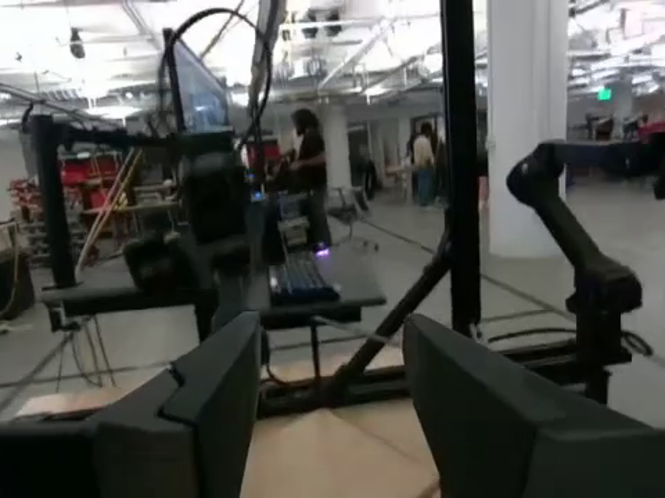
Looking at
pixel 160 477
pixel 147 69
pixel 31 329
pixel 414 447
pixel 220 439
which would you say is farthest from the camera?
pixel 147 69

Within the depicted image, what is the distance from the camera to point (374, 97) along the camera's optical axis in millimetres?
5232

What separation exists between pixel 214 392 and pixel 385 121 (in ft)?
18.001

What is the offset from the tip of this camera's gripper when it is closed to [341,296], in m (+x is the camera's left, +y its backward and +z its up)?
(-0.017, -0.915, -0.088)

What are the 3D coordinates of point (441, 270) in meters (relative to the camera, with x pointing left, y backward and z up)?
(-0.163, -0.700, -0.033)

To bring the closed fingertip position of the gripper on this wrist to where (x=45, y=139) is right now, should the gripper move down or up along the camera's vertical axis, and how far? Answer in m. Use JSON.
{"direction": "up", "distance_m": 0.259}

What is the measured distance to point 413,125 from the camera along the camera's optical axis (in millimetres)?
5361

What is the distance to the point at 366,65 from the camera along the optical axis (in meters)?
5.116

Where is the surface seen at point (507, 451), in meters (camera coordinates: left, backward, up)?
(-0.025, -0.066, -0.029)

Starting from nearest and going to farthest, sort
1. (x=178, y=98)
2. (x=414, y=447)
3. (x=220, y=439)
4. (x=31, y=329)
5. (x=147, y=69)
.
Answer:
(x=220, y=439), (x=414, y=447), (x=178, y=98), (x=31, y=329), (x=147, y=69)

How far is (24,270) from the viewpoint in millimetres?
3590

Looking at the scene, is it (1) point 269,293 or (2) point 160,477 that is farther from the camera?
(1) point 269,293

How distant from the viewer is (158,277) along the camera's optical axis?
0.405m

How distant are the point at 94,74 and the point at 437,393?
5487mm

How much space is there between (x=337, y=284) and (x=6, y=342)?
10.261 ft

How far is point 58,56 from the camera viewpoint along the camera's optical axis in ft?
14.496

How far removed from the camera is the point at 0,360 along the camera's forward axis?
8.930ft

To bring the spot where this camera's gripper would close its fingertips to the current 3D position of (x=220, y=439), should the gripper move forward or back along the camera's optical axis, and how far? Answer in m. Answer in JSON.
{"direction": "back", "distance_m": 0.041}

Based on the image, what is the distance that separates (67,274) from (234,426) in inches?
41.78

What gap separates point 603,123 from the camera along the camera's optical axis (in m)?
5.121

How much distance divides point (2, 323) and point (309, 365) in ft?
12.193

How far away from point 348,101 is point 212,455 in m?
5.416

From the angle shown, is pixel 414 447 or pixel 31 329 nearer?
pixel 414 447

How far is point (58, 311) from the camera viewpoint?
3.139ft

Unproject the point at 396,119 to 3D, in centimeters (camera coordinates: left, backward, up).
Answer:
(-73.3, -532.7, 150.9)

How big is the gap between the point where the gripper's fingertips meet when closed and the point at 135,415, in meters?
0.059

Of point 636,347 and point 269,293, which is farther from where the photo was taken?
point 269,293
